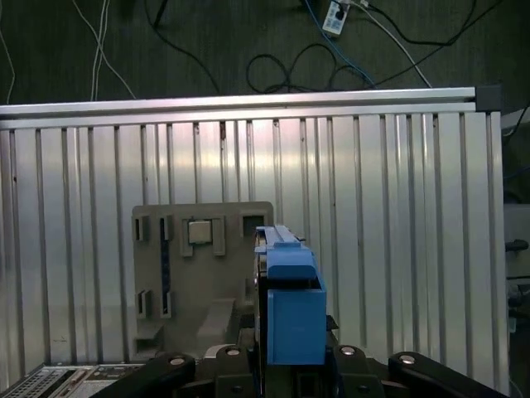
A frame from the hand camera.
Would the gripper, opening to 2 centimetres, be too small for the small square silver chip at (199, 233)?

yes

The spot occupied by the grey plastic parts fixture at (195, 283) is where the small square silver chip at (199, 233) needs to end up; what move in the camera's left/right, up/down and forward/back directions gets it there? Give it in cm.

left by 0.9 / down by 7.4 / forward by 0.9

